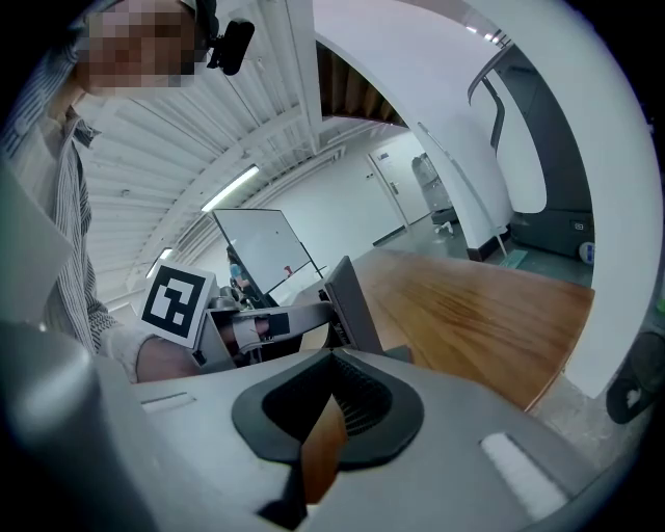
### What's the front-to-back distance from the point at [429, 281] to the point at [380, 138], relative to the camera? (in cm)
About 281cm

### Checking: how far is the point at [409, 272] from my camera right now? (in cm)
About 43cm

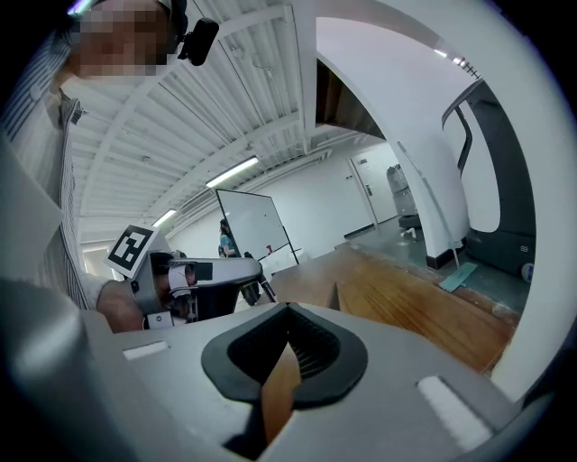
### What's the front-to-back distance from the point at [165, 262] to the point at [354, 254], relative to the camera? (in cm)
About 63cm

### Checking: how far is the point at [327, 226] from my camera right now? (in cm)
About 347cm

